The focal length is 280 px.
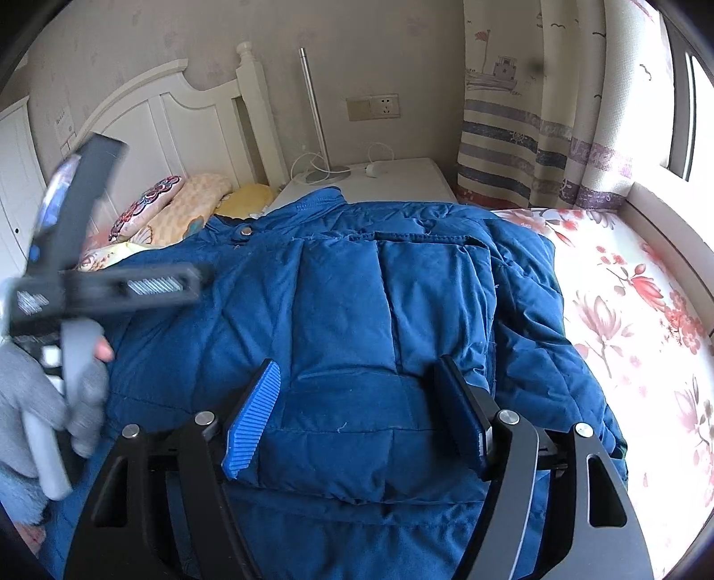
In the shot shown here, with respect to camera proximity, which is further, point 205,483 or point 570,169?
point 570,169

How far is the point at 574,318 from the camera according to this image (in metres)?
0.160

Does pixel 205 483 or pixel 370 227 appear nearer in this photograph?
pixel 205 483

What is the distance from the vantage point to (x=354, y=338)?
0.120 metres

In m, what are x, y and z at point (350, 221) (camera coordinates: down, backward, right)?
(-0.071, -0.251, -0.009)

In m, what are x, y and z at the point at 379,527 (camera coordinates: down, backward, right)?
(0.093, -0.082, 0.008)

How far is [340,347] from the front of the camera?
0.389 ft

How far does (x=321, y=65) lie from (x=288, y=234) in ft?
2.745

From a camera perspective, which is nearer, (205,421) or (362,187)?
(205,421)

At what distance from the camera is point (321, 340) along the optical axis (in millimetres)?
122

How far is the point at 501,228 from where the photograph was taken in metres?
0.185

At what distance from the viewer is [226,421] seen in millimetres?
71

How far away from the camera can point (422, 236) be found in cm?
16.2

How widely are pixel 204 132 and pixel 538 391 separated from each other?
3.874 feet

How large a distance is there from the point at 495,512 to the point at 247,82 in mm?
1073

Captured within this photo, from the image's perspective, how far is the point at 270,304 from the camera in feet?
0.457

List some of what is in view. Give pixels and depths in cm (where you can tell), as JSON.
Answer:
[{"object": "nightstand", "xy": [402, 179], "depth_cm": 74.8}, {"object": "bed", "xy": [625, 290]}]

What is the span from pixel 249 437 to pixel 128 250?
1.618 ft
